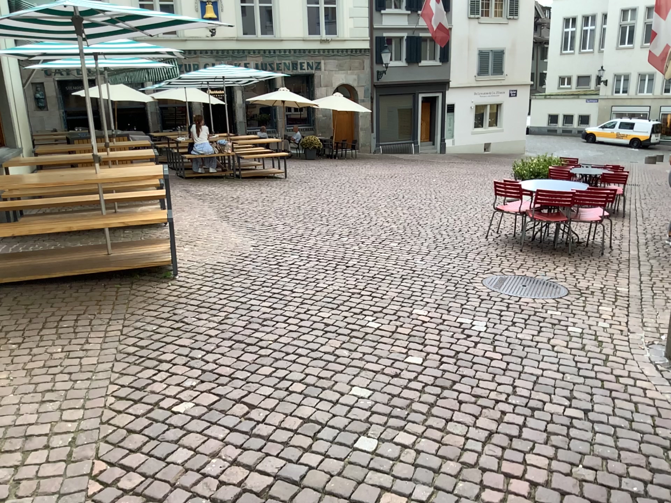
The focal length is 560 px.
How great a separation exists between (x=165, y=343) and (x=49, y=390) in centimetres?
74

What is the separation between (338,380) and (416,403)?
466 mm

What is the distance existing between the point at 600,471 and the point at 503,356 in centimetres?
118

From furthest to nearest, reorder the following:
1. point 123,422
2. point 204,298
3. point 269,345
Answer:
point 204,298 → point 269,345 → point 123,422

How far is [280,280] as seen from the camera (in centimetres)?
476

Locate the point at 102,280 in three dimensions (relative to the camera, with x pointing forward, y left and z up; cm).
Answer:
(479, 196, -25)

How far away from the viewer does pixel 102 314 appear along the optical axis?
13.2 feet

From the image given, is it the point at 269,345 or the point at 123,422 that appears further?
the point at 269,345

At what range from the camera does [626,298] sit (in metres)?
4.69

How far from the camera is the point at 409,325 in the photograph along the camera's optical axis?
3.94 metres

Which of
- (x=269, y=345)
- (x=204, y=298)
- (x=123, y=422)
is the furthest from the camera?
(x=204, y=298)

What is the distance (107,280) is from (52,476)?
272 centimetres

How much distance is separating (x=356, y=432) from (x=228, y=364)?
1.00 m

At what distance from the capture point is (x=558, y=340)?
3.77m

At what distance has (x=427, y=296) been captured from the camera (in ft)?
15.0

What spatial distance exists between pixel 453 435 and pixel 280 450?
0.80 metres

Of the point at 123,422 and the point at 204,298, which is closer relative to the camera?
the point at 123,422

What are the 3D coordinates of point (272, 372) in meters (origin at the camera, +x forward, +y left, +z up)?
(3.16, 0.33, -0.68)

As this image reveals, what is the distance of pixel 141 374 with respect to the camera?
3.11 meters

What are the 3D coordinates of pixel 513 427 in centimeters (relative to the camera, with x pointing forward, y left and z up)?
(266, -88, -84)

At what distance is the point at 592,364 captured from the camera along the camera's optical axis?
3398 millimetres

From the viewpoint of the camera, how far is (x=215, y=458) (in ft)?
7.78
